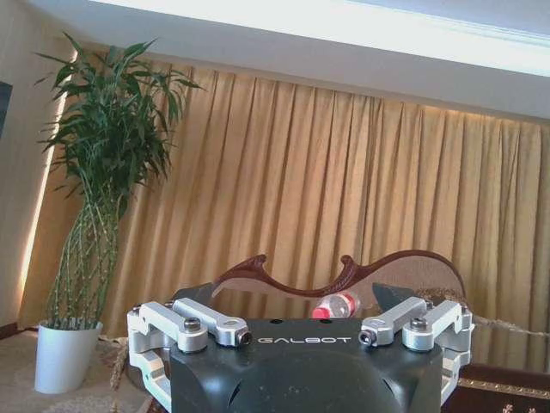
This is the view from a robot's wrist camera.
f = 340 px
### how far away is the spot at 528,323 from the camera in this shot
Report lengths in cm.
269.4cm

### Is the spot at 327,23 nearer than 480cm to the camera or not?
yes

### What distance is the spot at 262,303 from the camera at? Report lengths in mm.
865mm

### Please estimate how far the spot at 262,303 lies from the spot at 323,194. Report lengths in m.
2.015m

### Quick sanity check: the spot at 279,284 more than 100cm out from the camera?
yes

